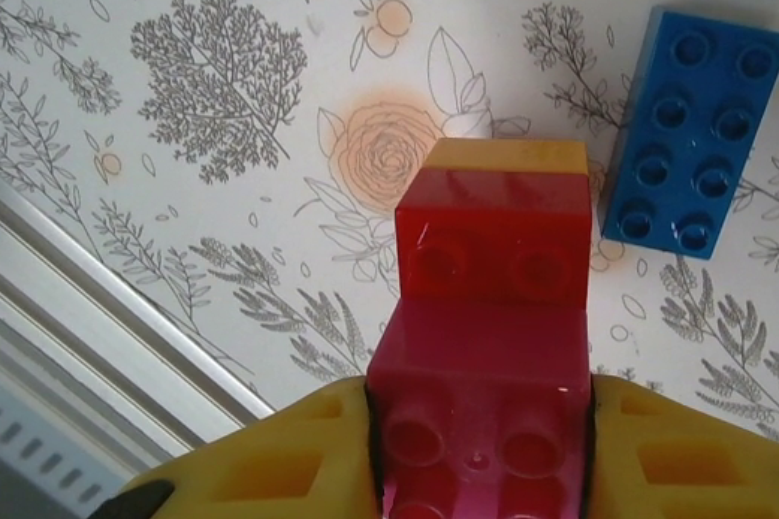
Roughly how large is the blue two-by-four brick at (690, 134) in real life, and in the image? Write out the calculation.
Real span ≈ 6.4 cm
Edges: (661, 248), (721, 21)
Span in pixels = sqrt((721 - 661)^2 + (248 - 21)^2) = 235 px
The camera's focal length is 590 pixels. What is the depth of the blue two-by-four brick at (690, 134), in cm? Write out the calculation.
Distance from the camera = focal length * real span / span in pixels = 590 * 6.4 / 235 = 16.1 cm
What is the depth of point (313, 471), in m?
0.070
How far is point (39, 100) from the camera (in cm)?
19.6
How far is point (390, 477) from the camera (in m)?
0.087
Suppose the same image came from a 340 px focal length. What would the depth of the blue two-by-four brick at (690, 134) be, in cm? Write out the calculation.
Distance from the camera = focal length * real span / span in pixels = 340 * 6.4 / 235 = 9.3 cm
